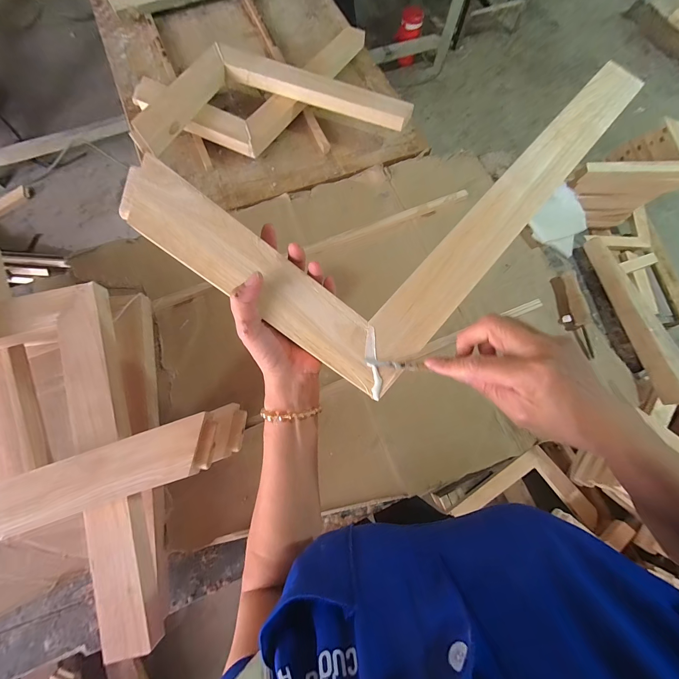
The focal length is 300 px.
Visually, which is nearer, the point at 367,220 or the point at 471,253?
the point at 471,253

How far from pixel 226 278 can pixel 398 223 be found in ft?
1.394

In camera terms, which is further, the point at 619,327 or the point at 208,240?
the point at 619,327

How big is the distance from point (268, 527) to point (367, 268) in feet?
1.410

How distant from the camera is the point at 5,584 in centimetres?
40.5

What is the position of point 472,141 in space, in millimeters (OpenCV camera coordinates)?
(728, -1081, 1663)

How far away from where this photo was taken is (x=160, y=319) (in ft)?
1.705

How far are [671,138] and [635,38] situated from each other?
1117mm

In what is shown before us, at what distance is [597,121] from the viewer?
12.58 inches

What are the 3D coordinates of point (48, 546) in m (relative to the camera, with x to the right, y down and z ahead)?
(-0.398, 0.283, 0.417)

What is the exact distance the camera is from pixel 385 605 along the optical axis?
187mm

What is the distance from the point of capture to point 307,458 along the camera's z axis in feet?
0.992

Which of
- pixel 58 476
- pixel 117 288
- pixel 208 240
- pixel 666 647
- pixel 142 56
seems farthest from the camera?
pixel 142 56

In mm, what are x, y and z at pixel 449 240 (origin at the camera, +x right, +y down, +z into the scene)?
(108, -97, 300)

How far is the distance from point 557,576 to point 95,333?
0.544 metres

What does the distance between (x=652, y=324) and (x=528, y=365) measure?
500 mm

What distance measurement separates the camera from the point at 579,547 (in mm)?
209

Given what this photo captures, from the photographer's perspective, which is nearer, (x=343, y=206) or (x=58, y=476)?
(x=58, y=476)

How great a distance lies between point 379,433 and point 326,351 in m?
0.259

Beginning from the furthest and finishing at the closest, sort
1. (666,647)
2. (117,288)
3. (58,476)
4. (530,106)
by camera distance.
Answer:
(530,106), (117,288), (58,476), (666,647)

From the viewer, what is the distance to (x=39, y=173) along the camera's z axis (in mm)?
1594

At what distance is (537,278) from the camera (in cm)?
57.0

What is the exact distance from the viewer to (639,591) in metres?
0.183
